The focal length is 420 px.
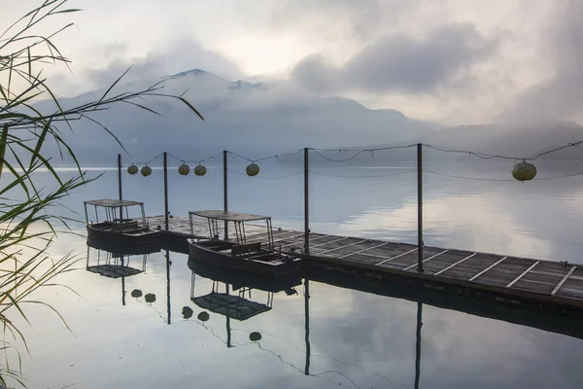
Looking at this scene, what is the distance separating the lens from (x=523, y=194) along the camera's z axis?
75000 millimetres

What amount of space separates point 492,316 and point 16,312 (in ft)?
64.3

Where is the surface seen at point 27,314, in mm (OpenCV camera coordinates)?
(-10849, 4935, 17469)

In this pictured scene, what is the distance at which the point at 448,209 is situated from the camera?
5647 centimetres

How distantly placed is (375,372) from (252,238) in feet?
49.9

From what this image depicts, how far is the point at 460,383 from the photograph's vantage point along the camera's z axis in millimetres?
12148

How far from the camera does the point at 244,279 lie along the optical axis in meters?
22.5

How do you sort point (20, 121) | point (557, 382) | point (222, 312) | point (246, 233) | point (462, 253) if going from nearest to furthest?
point (20, 121) → point (557, 382) → point (222, 312) → point (462, 253) → point (246, 233)

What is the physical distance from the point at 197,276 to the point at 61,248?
1388 centimetres

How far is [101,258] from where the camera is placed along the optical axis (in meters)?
28.7

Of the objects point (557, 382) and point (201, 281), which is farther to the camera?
point (201, 281)

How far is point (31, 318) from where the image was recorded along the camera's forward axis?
17.2 metres

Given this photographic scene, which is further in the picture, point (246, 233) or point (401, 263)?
point (246, 233)

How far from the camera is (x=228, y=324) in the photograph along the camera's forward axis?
1689cm

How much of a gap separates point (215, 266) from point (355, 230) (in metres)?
20.3

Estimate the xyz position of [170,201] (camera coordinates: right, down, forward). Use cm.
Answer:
(-2152, 130, 7556)

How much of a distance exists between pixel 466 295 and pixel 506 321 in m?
1.63

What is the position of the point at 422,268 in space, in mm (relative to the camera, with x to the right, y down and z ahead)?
(5610, 3191, 18234)

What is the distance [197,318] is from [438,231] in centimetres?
2884

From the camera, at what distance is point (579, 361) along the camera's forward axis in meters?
13.3

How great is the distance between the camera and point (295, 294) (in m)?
20.4

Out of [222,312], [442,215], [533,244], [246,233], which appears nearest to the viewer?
[222,312]

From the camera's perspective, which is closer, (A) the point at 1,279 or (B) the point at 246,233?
(A) the point at 1,279
